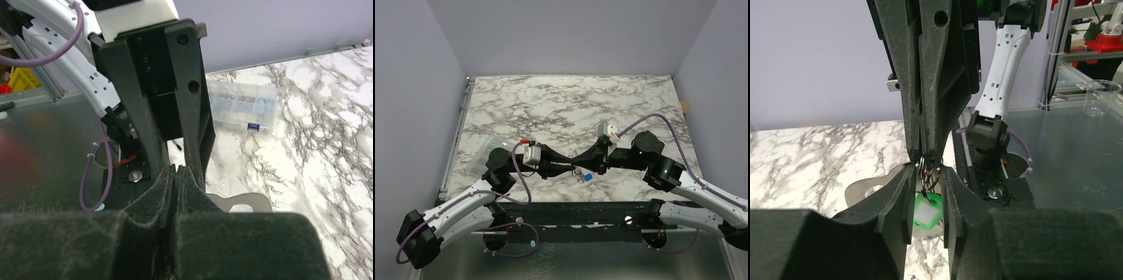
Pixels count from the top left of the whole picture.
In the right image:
Please tell me the depth of the green key located at (x=926, y=211) as seen from the camera. A rough figure will do. Answer in a sentence. Along the camera's viewing axis, the green key located at (x=926, y=211) is 15 cm out.
